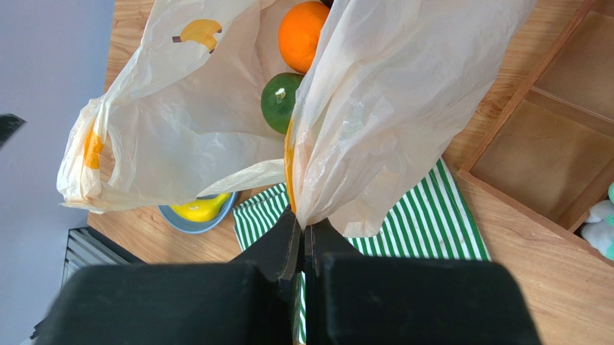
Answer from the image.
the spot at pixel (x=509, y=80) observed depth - 29.1 centimetres
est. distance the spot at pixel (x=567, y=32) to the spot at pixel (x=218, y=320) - 31.7 centimetres
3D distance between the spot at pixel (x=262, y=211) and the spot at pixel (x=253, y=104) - 14.0 centimetres
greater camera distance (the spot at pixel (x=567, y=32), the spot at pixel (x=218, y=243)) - the spot at pixel (x=218, y=243)
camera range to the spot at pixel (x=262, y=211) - 41.5 centimetres
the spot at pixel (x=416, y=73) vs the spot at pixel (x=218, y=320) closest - the spot at pixel (x=218, y=320)
